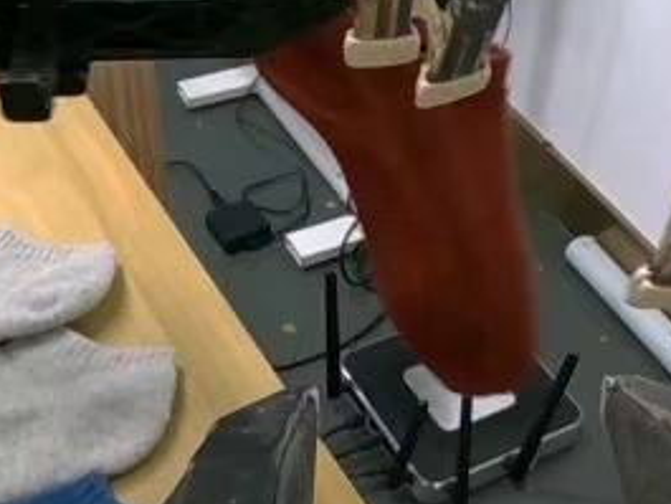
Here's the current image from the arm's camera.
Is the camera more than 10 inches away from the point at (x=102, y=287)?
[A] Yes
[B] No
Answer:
A
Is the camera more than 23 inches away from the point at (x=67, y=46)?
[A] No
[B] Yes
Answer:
A
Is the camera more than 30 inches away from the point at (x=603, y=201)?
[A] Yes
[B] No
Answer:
A
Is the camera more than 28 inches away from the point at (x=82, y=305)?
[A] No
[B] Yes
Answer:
A
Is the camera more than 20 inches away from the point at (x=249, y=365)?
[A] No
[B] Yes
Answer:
A
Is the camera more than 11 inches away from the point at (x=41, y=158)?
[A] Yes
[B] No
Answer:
A
